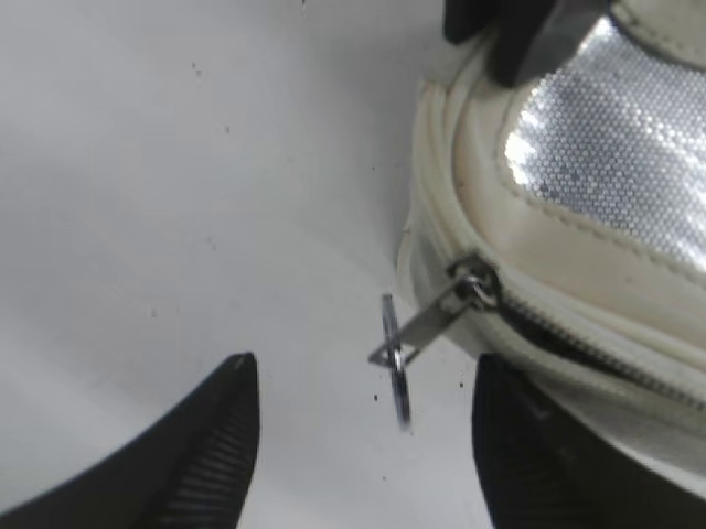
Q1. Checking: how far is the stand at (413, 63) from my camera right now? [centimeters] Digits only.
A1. not in frame

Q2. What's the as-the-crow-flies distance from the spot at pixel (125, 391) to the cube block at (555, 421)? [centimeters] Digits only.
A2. cube block not visible

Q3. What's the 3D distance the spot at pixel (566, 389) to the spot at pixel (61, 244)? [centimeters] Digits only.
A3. 23.0

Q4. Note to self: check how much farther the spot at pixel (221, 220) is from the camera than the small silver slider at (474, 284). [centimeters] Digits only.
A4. 14.8

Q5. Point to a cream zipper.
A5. (596, 343)

